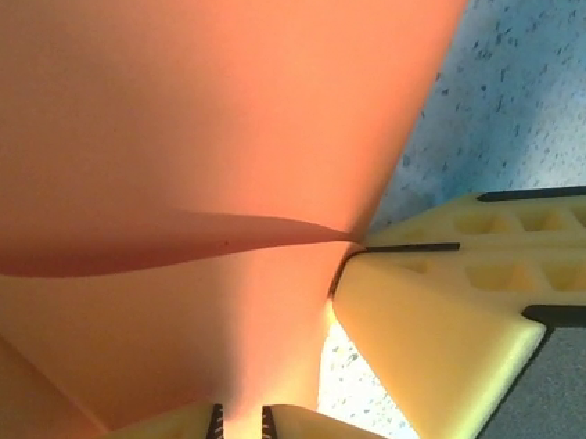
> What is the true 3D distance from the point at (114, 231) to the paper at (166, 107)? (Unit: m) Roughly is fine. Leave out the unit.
0.02
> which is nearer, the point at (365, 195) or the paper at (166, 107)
paper at (166, 107)
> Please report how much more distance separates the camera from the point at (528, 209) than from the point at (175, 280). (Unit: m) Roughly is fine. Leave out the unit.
0.04
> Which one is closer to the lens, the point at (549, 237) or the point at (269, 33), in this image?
point at (269, 33)
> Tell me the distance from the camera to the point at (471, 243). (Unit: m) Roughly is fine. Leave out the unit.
0.11
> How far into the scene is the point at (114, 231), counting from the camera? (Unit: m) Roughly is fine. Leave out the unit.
0.07
